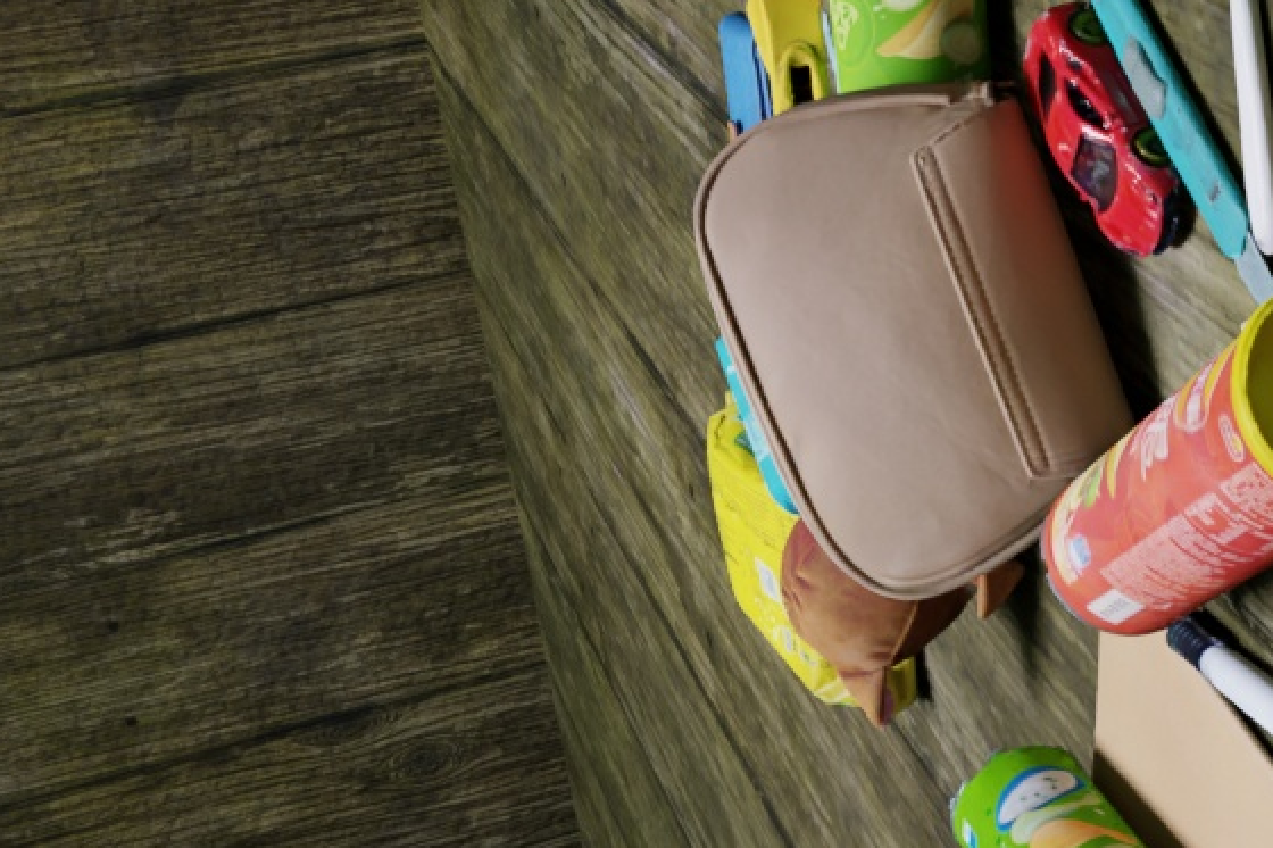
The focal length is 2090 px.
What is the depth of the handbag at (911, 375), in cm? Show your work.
Opposite edges: (803, 105), (973, 584)
True size: about 20.9 cm
Size in the image = sqrt((973 - 803)^2 + (584 - 105)^2) = 508 px
Depth = focal length * true size / size in the image = 2090 * 20.9 / 508 = 86.0 cm
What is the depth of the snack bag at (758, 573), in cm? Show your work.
Opposite edges: (706, 423), (904, 707)
True size: about 21.8 cm
Size in the image = sqrt((904 - 706)^2 + (707 - 423)^2) = 346 px
Depth = focal length * true size / size in the image = 2090 * 21.8 / 346 = 131.7 cm
